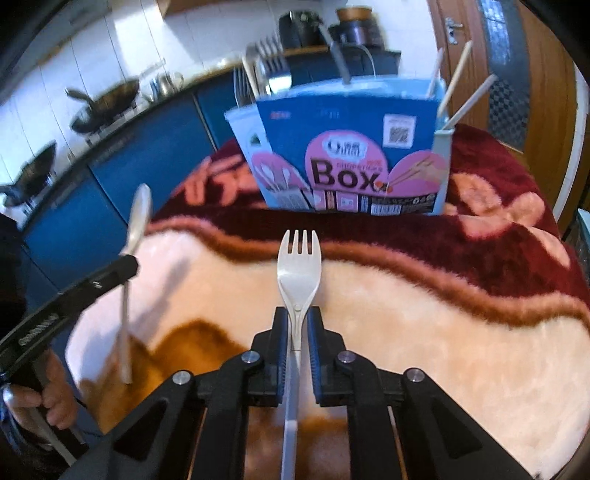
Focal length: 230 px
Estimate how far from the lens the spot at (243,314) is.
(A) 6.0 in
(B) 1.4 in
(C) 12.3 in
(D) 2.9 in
A
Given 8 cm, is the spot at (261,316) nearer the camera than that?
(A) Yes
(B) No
B
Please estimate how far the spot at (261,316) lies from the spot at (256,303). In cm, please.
1.2 cm
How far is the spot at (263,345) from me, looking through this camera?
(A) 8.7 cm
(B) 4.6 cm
A
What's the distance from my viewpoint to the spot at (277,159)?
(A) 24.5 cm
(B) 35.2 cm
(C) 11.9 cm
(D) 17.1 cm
D
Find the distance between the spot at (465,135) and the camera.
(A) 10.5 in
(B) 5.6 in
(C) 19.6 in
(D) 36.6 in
A
